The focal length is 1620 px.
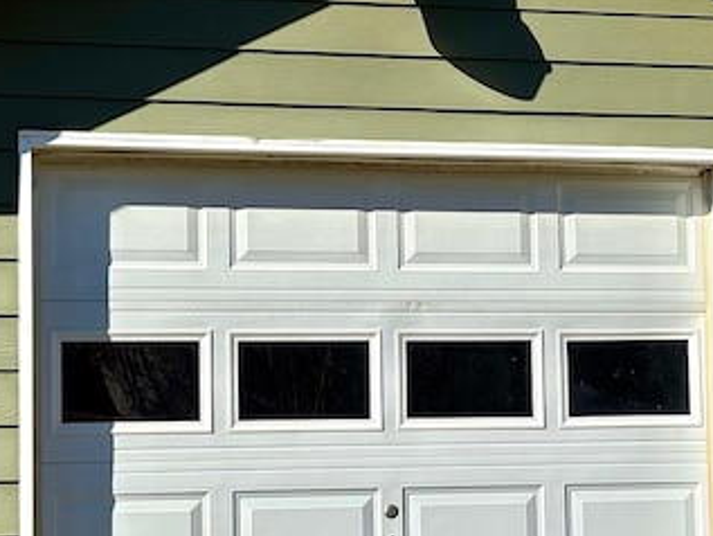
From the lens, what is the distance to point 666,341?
6431mm

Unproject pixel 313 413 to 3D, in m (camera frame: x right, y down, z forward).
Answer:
(-0.16, 0.55, 6.17)

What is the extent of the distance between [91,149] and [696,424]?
8.47ft

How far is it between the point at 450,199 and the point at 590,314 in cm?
72

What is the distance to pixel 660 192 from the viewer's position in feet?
21.3

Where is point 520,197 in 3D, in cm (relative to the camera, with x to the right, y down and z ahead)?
(65, -28, 638)

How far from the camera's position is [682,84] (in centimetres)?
638

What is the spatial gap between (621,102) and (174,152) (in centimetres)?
175

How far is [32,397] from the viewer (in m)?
5.82

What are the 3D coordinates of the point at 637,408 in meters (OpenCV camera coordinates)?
(1.12, 0.56, 6.39)

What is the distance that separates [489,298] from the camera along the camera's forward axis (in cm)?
631

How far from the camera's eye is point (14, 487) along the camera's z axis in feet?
18.8

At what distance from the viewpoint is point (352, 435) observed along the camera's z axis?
6.17 metres

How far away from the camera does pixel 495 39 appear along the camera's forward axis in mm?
6258

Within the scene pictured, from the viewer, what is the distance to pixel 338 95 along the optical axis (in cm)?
613

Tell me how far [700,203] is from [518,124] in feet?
2.79

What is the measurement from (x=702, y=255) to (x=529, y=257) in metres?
0.71

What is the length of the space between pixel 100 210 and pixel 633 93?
6.91ft
